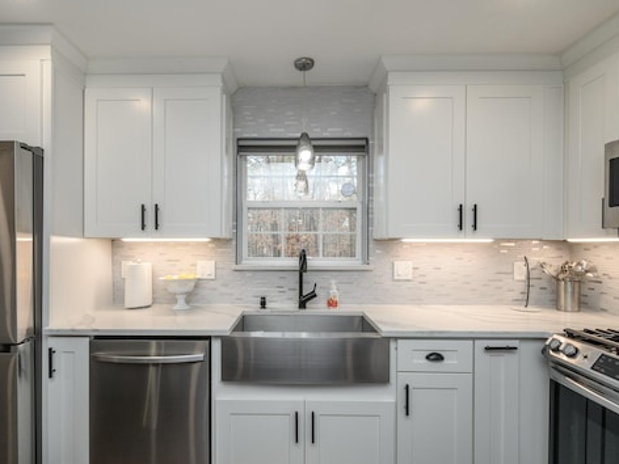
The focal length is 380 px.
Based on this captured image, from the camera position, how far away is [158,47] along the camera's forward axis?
2.11 m

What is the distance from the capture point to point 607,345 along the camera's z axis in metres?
1.55

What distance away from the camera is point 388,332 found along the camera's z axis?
6.08ft

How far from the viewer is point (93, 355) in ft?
5.87

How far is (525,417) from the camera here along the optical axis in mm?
1842

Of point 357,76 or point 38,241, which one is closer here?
point 38,241

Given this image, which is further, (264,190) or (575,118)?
(264,190)

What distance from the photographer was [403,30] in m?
2.01

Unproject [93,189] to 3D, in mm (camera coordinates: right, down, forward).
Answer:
(-1286, -250, 2190)

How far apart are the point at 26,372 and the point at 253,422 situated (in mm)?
1109

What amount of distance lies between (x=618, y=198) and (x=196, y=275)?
230cm

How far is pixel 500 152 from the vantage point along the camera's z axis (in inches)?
90.0

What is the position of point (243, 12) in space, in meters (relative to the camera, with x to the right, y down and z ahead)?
(-0.32, -1.04, 1.82)

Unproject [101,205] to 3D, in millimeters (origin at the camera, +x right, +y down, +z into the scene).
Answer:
(-1239, -157, 2188)

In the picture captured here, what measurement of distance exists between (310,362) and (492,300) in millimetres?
1443

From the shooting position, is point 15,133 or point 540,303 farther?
point 540,303

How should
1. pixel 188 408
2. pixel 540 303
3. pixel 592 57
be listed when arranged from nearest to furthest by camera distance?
1. pixel 188 408
2. pixel 592 57
3. pixel 540 303

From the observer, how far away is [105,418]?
69.1 inches

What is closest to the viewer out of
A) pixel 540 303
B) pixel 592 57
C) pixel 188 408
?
pixel 188 408

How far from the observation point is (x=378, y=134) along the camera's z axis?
252cm

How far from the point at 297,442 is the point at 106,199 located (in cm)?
172

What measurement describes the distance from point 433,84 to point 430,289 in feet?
4.22

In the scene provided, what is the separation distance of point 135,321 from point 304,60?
1768mm
